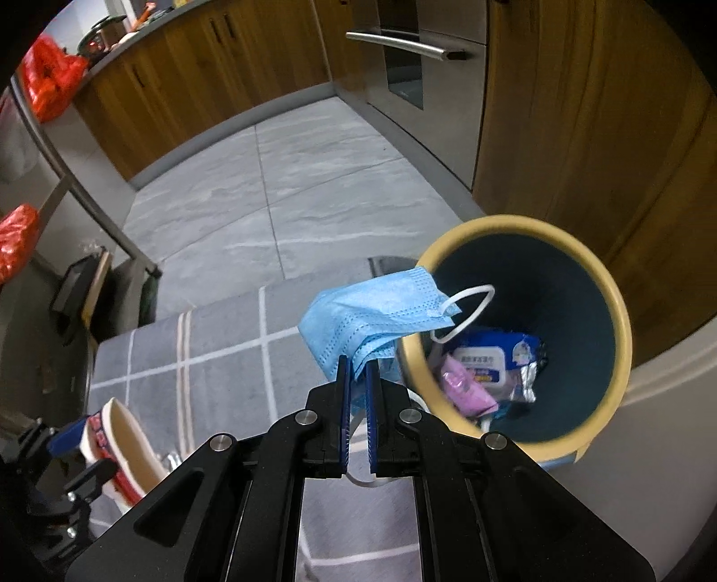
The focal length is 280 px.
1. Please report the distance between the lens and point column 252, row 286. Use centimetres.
It's roughly 61.4cm from the lens.
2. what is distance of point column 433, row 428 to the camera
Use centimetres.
Its depth is about 7.1cm.
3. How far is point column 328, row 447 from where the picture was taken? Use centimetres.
Point column 328, row 447 sits about 6.9cm away.
